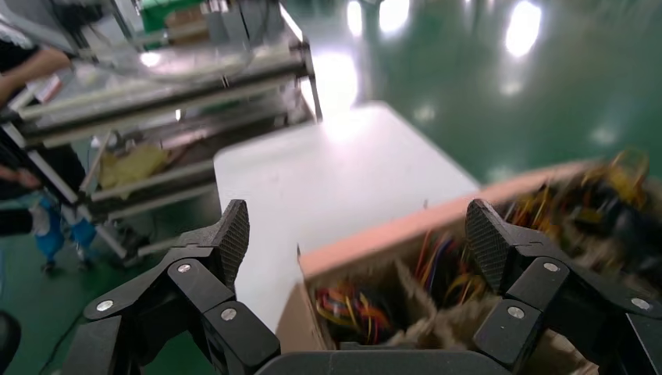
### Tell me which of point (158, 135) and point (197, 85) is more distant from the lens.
point (158, 135)

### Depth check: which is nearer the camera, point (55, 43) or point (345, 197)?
point (345, 197)

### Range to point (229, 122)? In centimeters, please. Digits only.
187

